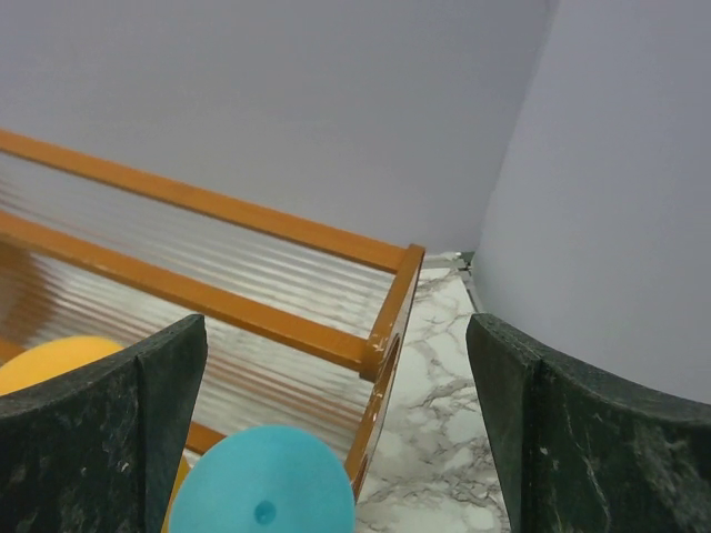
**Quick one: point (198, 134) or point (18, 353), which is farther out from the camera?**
Point (198, 134).

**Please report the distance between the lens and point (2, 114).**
506 mm.

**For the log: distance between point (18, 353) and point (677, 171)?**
595 mm.

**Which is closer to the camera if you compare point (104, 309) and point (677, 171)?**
Point (677, 171).

